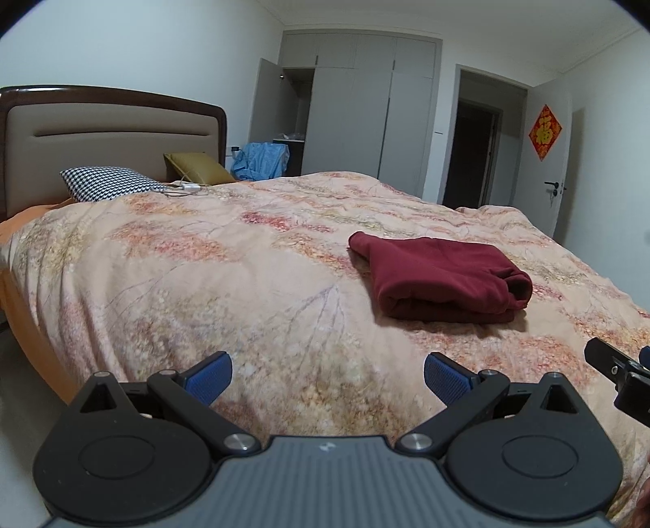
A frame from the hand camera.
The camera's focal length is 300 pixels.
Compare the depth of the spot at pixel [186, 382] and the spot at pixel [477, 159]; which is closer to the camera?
The spot at pixel [186, 382]
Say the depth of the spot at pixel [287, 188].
Roughly 1.31 metres
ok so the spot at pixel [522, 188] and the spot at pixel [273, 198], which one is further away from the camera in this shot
The spot at pixel [522, 188]
